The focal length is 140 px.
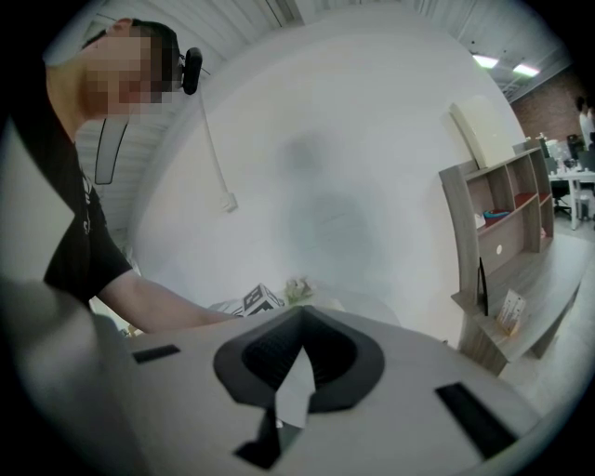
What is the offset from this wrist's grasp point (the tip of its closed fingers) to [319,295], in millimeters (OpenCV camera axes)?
(92, 214, 503)

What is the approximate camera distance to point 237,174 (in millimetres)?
730

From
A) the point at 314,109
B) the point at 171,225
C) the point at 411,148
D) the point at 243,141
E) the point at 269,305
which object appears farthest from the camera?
the point at 171,225

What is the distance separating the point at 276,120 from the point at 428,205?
84.8 cm

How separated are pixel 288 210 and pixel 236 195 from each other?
339 millimetres

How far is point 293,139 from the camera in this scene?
1.991 feet

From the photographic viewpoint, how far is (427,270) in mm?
523

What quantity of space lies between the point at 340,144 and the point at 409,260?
61.5 cm

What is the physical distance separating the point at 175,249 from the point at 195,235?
0.441 metres

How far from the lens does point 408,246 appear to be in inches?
21.22

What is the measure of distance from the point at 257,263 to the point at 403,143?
95.6 cm

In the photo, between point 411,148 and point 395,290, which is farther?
point 395,290

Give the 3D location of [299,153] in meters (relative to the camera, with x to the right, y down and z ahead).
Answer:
(-0.004, -0.395, 0.612)

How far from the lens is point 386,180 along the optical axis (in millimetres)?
525

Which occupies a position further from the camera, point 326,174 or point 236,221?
point 236,221

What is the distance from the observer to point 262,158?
2.196ft

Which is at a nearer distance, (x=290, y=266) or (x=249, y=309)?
(x=249, y=309)

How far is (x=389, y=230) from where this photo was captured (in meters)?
0.556

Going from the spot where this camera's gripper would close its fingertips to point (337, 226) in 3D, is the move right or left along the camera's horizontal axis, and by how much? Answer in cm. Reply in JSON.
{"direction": "right", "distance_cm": 17.1}

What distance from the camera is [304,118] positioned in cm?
57.1

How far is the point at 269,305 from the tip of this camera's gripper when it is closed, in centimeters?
18.0

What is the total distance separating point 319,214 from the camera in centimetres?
63.6

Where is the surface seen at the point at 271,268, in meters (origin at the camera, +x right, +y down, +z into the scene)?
(-0.165, 0.176, 0.761)

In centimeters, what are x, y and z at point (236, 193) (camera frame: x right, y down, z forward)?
(-37.0, -24.8, 75.1)

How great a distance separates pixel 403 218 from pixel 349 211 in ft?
0.812

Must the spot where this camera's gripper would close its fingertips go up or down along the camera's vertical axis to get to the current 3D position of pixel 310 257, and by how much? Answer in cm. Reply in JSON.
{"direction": "down", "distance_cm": 5.2}

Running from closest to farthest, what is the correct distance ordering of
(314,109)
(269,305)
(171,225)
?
(269,305)
(314,109)
(171,225)
